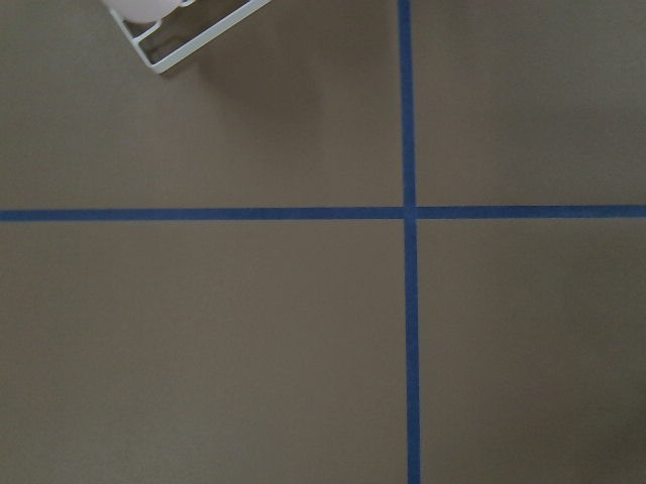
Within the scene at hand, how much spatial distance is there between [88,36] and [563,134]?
399mm

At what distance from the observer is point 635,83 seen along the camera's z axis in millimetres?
365

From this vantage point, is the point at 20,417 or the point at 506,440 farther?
the point at 20,417

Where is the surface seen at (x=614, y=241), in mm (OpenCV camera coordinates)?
(225, -3, 363)

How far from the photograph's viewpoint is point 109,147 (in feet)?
1.287

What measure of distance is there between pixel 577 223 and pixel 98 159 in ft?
1.284

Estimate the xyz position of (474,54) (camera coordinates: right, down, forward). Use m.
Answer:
(0.121, -0.151, 0.374)

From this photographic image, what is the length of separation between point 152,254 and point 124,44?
17.9 cm

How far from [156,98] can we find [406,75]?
0.206m

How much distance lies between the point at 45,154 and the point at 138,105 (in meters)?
0.090

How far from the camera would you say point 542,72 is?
37.0 centimetres

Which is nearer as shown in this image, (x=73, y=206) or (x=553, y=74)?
(x=553, y=74)

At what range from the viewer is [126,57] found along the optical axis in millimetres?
394

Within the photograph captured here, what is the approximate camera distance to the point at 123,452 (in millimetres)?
384

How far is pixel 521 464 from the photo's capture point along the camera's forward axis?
363 mm

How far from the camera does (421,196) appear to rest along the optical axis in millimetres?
374

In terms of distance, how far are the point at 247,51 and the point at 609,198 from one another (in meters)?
0.311

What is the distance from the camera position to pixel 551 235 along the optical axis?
1.202 feet

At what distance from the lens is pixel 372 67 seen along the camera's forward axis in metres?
0.379

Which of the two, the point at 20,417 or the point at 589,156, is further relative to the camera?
the point at 20,417

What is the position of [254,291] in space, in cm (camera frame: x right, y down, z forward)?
(-5.6, 3.8, 38.1)
